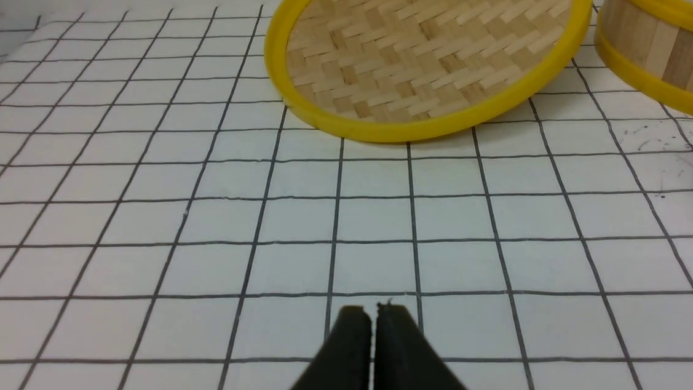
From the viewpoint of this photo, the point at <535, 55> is 39.6 centimeters away.
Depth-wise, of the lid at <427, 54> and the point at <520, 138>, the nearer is the point at <520, 138>.
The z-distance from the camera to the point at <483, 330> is 27.4 centimeters.
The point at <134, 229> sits 34.4 centimeters from the camera.
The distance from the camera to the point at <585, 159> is 37.1 centimeters.
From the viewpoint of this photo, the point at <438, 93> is 41.3 centimeters away.
